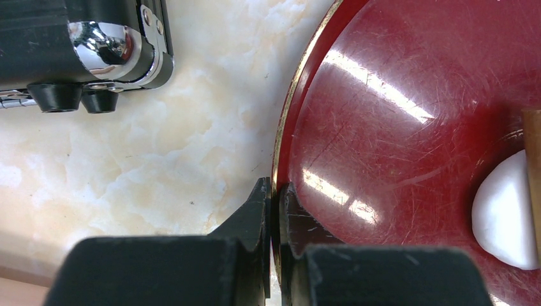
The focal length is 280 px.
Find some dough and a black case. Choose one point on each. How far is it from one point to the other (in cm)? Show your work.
Dough: at (504, 233), depth: about 14.6 cm
Black case: at (87, 48), depth: about 8.6 cm
Gap across the image: about 19.7 cm
Depth gap = 14.6 - 8.6 = 6.0 cm
Straight-line distance = sqrt(gap across the image^2 + depth gap^2) = sqrt(19.7^2 + 6.0^2) = 20.6 cm
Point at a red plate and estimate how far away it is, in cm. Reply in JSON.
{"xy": [416, 83], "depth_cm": 14.8}
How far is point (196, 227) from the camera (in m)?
0.159
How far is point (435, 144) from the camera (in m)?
0.153
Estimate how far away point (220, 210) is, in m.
0.158
